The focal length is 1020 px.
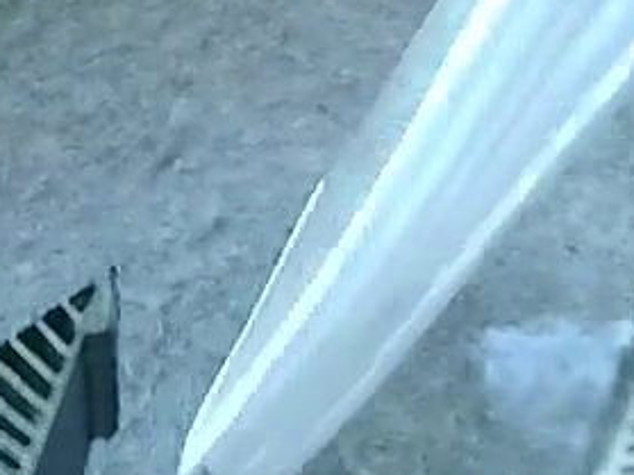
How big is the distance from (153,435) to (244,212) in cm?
7.8

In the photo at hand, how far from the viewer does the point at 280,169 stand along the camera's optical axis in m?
0.341

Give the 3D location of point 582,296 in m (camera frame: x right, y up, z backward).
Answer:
(0.078, -0.017, -0.327)

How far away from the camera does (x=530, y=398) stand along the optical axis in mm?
309

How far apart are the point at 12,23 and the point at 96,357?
0.290 m

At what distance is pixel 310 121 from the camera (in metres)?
0.352

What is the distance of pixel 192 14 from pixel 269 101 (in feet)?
0.170

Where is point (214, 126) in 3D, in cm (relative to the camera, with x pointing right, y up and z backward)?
(-3.4, 3.8, -35.0)

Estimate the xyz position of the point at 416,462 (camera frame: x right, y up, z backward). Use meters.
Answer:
(0.026, -0.060, -0.294)

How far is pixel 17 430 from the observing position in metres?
0.100

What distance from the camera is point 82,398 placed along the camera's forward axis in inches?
4.47

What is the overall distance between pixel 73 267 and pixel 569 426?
151 millimetres

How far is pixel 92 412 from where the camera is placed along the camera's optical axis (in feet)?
0.386

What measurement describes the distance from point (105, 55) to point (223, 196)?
78mm

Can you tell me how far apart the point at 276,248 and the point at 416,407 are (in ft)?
0.205

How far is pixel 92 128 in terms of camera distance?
34.9 cm

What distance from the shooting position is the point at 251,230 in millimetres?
328

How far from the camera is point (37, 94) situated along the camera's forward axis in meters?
0.357
